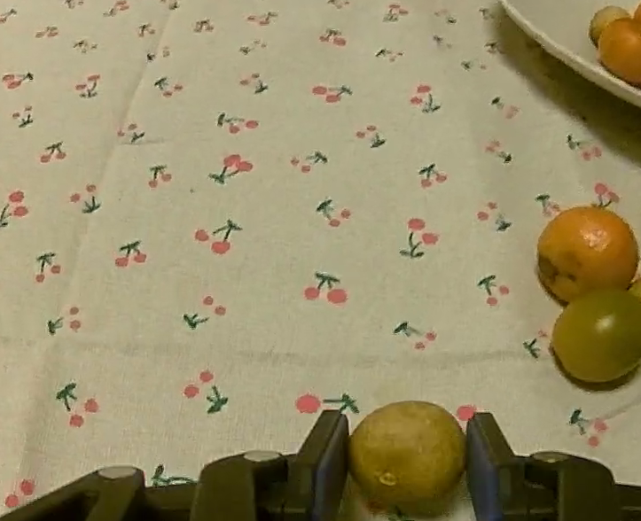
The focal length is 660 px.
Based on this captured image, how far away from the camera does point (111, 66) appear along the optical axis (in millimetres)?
291

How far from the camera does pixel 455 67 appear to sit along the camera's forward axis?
29.5 centimetres

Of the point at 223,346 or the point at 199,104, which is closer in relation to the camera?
the point at 223,346

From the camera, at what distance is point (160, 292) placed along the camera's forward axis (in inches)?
8.23

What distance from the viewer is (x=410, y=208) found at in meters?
0.241

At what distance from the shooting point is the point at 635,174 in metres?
0.265

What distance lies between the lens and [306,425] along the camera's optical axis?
0.593 feet

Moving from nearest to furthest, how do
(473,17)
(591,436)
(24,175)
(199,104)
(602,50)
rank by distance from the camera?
(591,436) → (24,175) → (199,104) → (602,50) → (473,17)

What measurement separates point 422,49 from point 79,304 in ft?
0.657

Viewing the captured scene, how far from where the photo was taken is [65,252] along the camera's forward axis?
0.217 m

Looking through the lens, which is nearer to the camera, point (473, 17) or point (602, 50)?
point (602, 50)

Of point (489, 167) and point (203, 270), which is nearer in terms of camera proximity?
point (203, 270)

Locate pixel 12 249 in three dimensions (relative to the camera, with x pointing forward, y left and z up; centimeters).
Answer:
(21.6, 10.9, 0.4)

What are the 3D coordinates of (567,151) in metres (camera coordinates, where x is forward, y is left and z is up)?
(0.266, -0.105, 0.047)

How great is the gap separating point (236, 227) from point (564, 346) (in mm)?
117

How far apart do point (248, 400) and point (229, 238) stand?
0.207 ft

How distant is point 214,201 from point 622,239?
14.1 centimetres

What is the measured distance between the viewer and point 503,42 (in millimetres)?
327

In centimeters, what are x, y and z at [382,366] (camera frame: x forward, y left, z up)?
(19.5, -1.8, -3.2)

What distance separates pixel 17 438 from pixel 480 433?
12.8 centimetres

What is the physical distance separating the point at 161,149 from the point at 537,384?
0.165 meters

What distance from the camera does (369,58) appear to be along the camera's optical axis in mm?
303

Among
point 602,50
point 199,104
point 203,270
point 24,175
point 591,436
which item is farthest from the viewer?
point 602,50
